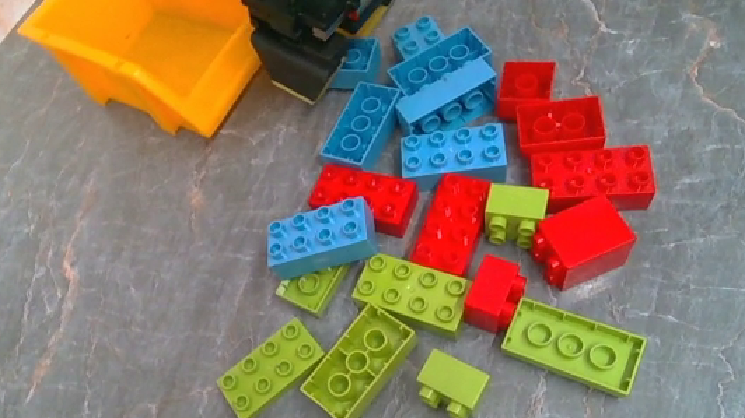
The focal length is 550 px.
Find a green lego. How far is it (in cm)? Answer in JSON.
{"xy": [583, 350], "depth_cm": 28.3}
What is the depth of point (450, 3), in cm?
42.1
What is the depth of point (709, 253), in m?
0.30
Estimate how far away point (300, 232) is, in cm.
33.3
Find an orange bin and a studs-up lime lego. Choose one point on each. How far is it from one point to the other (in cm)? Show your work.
Orange bin: at (147, 28), depth ≈ 50.7 cm
Studs-up lime lego: at (290, 354), depth ≈ 33.0 cm
Difference across the image ≈ 31.1 cm
Depth difference = 50.7 - 33.0 = 17.7 cm
Straight-line distance = √(difference across the image² + depth difference²) = √(31.1² + 17.7²) = 35.8 cm
